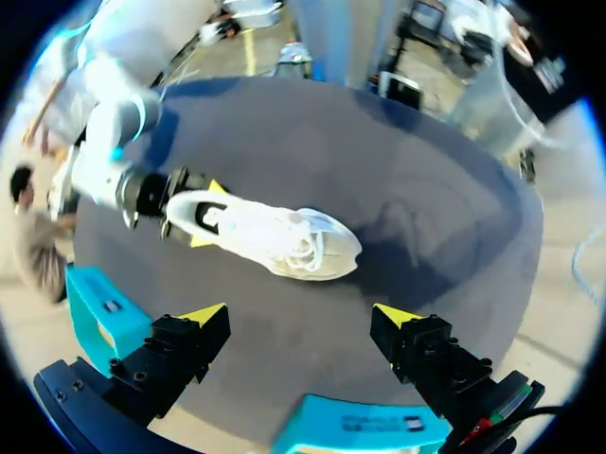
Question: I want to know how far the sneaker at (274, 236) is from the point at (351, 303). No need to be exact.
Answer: Looks like 18 centimeters.

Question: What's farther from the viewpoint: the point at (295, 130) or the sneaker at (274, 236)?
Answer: It's the point at (295, 130).

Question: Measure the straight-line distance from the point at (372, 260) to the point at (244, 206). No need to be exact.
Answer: Estimated: 22 centimeters.

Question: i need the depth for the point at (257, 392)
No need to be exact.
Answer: Somewhere near 33 centimeters.

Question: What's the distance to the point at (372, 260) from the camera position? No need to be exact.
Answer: It's roughly 32 centimeters from the lens.

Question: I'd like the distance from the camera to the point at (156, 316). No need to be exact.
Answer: That's 37 centimeters.

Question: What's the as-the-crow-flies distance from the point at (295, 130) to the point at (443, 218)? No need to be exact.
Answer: It comes to 33 centimeters.

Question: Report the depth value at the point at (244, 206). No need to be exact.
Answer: The camera is 25 centimeters from the point at (244, 206).

